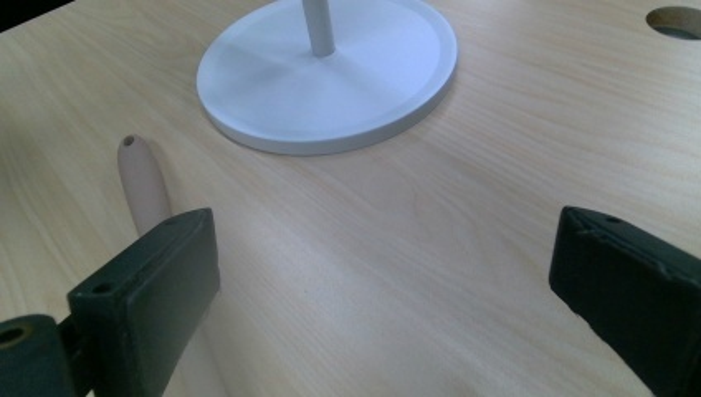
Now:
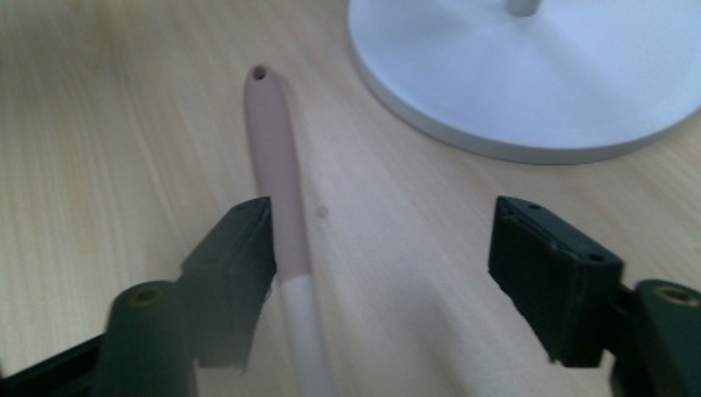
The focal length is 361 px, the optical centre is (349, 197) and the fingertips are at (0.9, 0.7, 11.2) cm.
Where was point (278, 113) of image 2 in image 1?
[146, 165]
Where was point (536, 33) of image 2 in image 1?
[336, 65]
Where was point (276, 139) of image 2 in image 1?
[147, 185]
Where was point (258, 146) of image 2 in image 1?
[132, 193]
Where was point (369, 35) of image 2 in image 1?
[216, 95]
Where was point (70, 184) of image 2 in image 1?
out of view
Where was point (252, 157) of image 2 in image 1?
[129, 203]
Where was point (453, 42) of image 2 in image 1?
[278, 83]
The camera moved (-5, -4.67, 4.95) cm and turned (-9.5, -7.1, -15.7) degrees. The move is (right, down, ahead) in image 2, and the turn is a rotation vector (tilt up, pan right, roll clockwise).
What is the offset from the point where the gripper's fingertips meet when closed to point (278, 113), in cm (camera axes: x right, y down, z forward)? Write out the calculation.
In image 1: (146, 165)
Lens distortion: small
With the camera's turn undone = (146, 165) rotated by (9.5, 7.1, 15.7) degrees = (218, 60)
Parallax in x = 218 − 278 = -60 px
Pixels from centre = 218 − 349 = -131 px
Depth = (focal length × move right − pixels from centre × move ahead) ÷ parallax = (361 × (-5) − (-131) × 4.95) ÷ (-60) = (-1805 − (-648.45)) ÷ (-60) = -1156.55 ÷ (-60) = 19.3 cm
Right of the camera = (x − centre x) × depth ÷ focal length = (278 − 349) × 19.3 ÷ 361 = -3.8 cm
Down from the camera = (y − centre y) × depth ÷ focal length = (113 − 197) × 19.3 ÷ 361 = -4.5 cm
Offset = (right, down, depth) − fingertips = (-3.8, -4.5, 19.3) − (0.9, 0.7, 11.2) = (-4.7, -5.2, 8.1) cm
Between the fingers? no
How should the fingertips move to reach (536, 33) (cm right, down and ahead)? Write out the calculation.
In image 1: (336, 65)
Lens distortion: small
With the camera's turn undone = (336, 65) rotated by (9.5, 7.1, 15.7) degrees = (429, -1)
Parallax in x = 429 − 536 = -107 px
Pixels from centre = 429 − 349 = 80 px
Depth = (focal length × move right − pixels from centre × move ahead) ÷ parallax = (361 × (-5) − 80 × 4.95) ÷ (-107) = (-1805 − 396) ÷ (-107) = -2201 ÷ (-107) = 20.6 cm
Right of the camera ≈ 10.8 cm
Down from the camera ≈ -9.5 cm
Offset = (right, down, depth) − fingertips = (10.8, -9.5, 20.6) − (0.9, 0.7, 11.2) = (9.9, -10.2, 9.4) cm
Between the fingers? no
